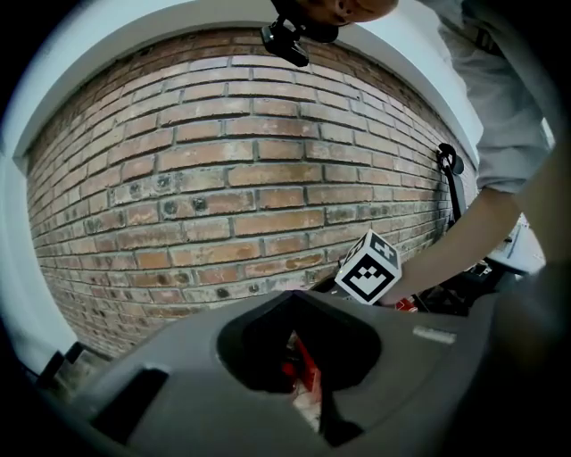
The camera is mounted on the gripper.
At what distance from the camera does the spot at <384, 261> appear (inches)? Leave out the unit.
5.8
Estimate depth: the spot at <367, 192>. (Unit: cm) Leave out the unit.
38.7
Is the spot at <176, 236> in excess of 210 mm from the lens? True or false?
True
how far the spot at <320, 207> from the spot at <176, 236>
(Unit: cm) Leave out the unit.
37.8
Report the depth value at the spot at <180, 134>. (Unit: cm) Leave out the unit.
22.7
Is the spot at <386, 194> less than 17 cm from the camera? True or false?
False
